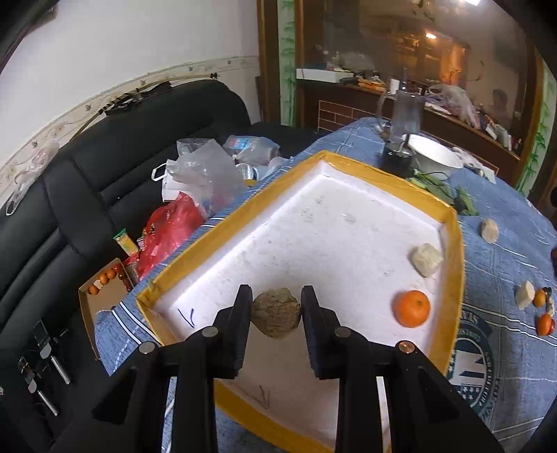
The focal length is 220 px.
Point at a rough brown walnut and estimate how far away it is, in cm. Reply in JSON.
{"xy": [276, 313], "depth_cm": 10.9}
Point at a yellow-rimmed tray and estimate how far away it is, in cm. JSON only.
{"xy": [453, 279], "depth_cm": 16.7}
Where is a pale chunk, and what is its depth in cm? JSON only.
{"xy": [426, 260], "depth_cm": 18.6}
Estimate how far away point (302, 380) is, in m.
0.138
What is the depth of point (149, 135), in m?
0.675
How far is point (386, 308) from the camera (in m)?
0.178
